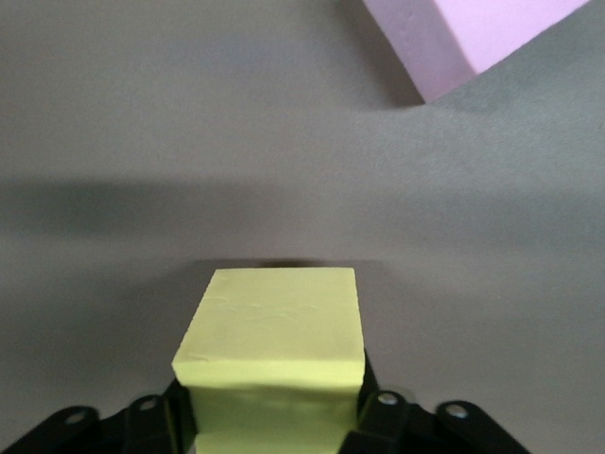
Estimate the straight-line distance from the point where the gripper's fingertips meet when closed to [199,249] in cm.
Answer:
7.9

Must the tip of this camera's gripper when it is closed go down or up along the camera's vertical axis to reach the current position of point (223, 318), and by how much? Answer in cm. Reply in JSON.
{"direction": "up", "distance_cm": 2.7}

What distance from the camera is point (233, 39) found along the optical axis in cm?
18.5

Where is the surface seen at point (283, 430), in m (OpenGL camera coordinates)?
(-0.007, -0.068, -0.123)

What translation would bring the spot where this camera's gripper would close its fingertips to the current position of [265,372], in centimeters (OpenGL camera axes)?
(-0.2, 1.5, 5.0)

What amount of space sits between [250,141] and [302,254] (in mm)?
67

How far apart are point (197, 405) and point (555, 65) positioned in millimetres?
227

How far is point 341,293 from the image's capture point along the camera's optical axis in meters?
0.148

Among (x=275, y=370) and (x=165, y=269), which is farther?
(x=165, y=269)

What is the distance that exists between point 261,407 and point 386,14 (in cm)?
17.1

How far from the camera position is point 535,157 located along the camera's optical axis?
0.194 m

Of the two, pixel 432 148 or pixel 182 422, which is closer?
pixel 182 422

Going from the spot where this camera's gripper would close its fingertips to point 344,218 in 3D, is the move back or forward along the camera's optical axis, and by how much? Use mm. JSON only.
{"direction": "forward", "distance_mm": 37}

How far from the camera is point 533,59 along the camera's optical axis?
185mm

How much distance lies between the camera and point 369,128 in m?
0.190

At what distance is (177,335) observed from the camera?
213 mm

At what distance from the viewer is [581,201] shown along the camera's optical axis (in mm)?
198

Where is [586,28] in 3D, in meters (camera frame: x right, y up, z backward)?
(0.142, 0.101, -0.183)

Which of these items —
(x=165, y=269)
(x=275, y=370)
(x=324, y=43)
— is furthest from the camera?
(x=165, y=269)

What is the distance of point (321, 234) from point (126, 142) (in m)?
0.116

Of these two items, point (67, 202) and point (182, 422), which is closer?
point (182, 422)

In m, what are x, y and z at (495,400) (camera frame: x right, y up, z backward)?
(0.116, -0.104, -0.219)

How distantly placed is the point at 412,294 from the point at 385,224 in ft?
0.144

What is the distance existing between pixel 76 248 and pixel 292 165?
0.131 m

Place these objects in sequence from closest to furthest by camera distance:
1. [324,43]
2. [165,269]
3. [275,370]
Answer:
[275,370] < [324,43] < [165,269]

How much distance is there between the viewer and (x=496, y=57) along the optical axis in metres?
0.130

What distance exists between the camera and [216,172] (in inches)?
7.75
